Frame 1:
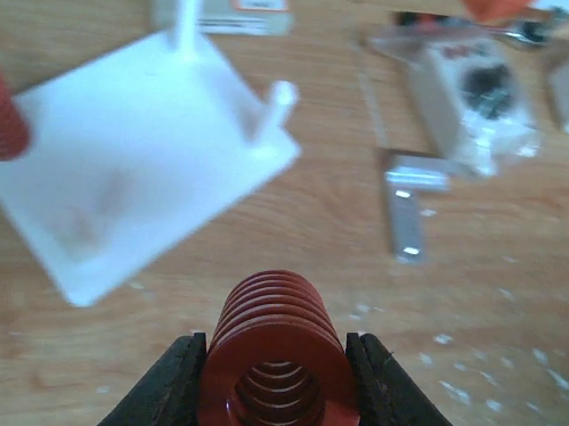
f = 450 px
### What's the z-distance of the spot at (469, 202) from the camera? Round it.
Approx. 33 centimetres

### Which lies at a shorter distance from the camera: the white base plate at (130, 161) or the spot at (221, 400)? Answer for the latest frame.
The spot at (221, 400)

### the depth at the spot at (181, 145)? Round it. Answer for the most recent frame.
Approx. 26 centimetres

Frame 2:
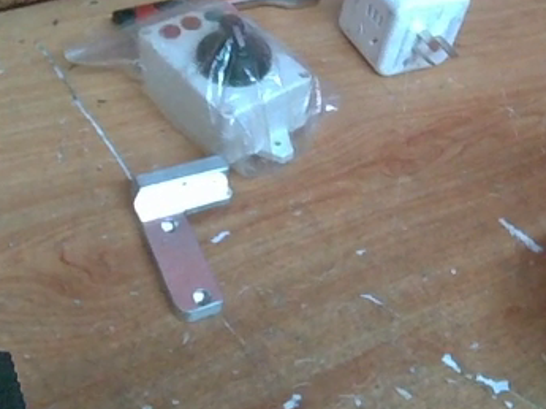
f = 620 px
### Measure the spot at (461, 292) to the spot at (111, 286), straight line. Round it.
Approx. 16 centimetres

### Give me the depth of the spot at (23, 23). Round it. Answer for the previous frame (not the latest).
Approx. 28 centimetres

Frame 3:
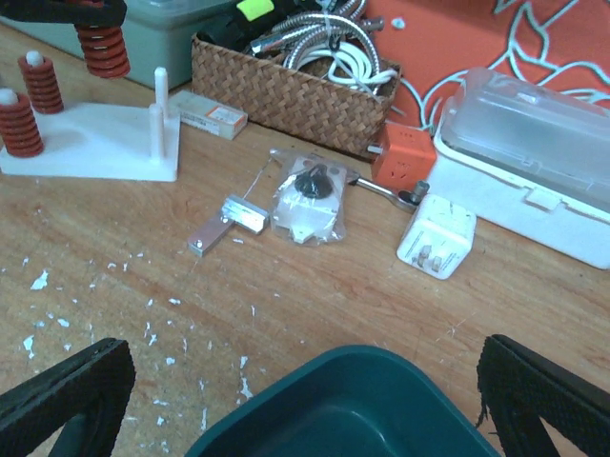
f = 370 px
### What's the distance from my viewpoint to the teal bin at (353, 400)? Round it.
Approx. 26 centimetres

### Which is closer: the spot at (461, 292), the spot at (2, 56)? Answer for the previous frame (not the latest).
The spot at (461, 292)

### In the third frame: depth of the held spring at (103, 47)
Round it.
Approx. 25 centimetres

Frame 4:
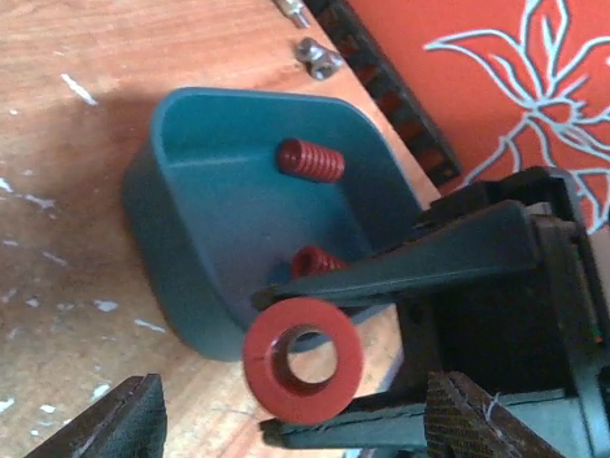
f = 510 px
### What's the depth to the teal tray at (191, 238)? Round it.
Approx. 24 centimetres

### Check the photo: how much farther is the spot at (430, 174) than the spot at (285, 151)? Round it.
Approx. 28 centimetres

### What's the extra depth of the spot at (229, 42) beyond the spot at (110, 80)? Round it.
Approx. 12 centimetres

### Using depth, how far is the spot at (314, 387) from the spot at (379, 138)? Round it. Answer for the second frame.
Approx. 16 centimetres

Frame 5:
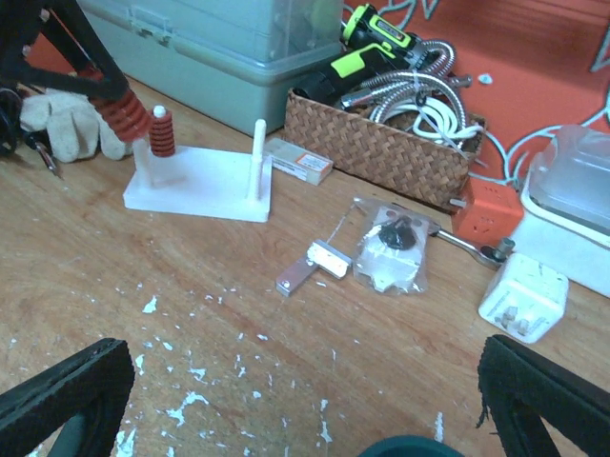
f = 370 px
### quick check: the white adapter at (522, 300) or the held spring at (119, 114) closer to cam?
The held spring

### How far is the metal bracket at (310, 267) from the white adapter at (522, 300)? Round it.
Approx. 20 centimetres

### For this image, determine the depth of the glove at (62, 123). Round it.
Approx. 45 centimetres

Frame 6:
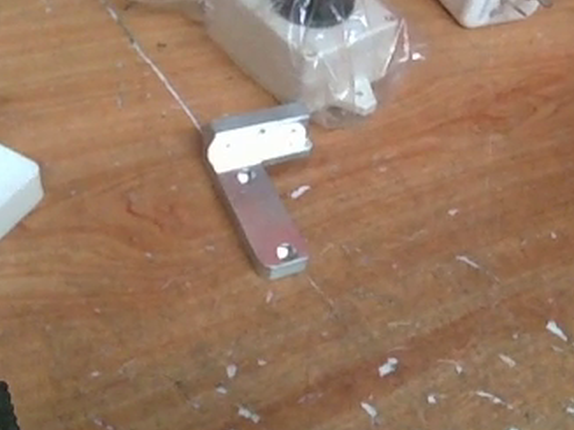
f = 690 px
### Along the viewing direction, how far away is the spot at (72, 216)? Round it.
Approx. 27 centimetres

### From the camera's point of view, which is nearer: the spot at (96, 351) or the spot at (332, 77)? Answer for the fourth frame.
The spot at (96, 351)

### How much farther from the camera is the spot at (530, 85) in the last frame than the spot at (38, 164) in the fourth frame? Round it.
9 centimetres

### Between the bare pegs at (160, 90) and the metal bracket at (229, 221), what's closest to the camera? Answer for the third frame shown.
The metal bracket

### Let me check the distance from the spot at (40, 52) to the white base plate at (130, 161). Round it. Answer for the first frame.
Approx. 10 centimetres

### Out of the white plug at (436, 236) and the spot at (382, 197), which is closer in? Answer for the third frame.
The white plug at (436, 236)

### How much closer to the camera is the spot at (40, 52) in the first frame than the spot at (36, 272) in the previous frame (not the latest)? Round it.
5 centimetres

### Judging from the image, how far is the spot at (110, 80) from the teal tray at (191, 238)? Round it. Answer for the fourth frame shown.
Approx. 16 centimetres

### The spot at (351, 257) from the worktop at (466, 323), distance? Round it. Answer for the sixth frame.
Approx. 5 centimetres

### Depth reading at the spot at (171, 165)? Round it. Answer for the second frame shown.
Approx. 32 centimetres

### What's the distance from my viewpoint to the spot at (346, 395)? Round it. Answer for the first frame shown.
Approx. 8 centimetres

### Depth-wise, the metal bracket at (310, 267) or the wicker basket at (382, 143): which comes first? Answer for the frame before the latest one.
The metal bracket

